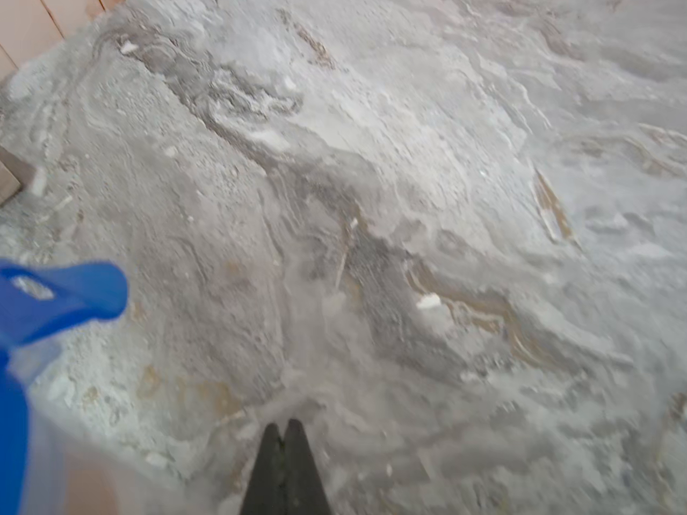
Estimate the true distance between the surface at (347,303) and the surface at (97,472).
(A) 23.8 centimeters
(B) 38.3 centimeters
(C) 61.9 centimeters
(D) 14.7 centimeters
(D)
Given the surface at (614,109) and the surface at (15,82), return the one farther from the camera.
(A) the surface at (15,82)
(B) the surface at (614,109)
(A)
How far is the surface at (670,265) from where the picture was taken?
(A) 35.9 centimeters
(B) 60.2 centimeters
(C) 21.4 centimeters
(C)
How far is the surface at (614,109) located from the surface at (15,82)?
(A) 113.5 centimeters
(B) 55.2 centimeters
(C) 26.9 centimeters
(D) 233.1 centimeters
(B)
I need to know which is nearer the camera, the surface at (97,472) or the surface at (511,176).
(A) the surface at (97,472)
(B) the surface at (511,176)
(A)
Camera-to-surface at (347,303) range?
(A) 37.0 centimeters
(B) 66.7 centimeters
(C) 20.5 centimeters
(C)
